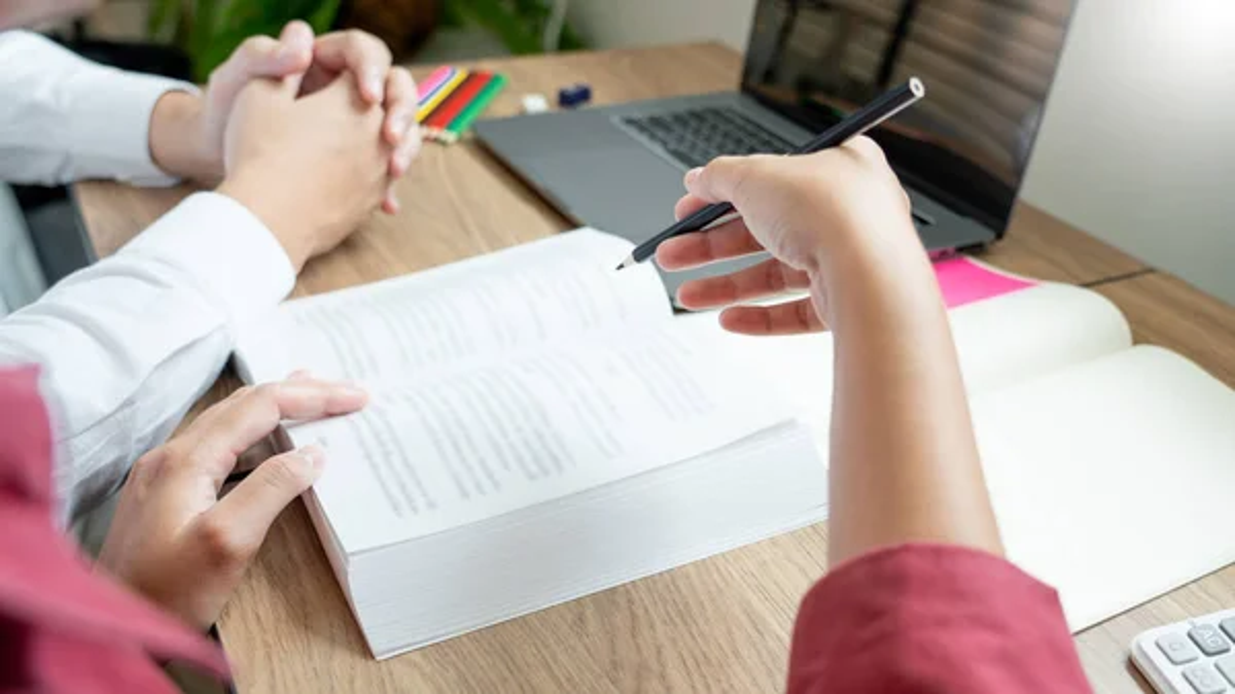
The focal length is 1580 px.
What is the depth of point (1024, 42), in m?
0.970
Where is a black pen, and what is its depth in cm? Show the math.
Location: (820, 143)
Edge pixels: (618, 266), (919, 85)
Apparent size = sqrt((919 - 618)^2 + (266 - 85)^2) = 351 px
Real size: about 15.9 cm
Depth = focal length * real size / apparent size = 1580 * 15.9 / 351 = 71.6 cm
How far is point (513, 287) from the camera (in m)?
0.880
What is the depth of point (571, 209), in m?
1.008
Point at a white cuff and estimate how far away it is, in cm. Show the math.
Location: (221, 256)
Edge pixels: (159, 219), (287, 293)
Apparent size = sqrt((287 - 159)^2 + (293 - 219)^2) = 148 px
Real size: about 8.0 cm
Depth = focal length * real size / apparent size = 1580 * 8.0 / 148 = 85.4 cm
